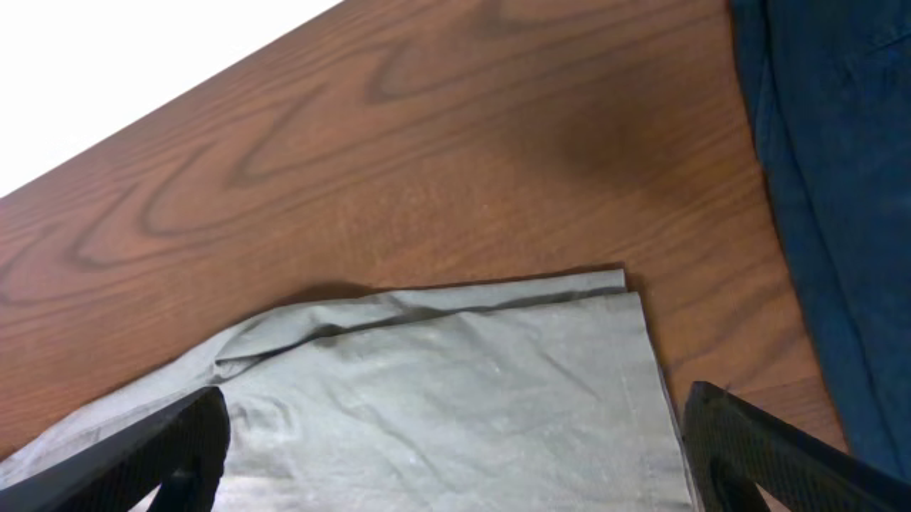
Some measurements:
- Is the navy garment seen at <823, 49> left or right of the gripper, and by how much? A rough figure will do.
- right 19cm
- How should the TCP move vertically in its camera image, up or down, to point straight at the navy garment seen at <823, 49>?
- up
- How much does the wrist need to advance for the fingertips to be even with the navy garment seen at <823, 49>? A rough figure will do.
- 19cm
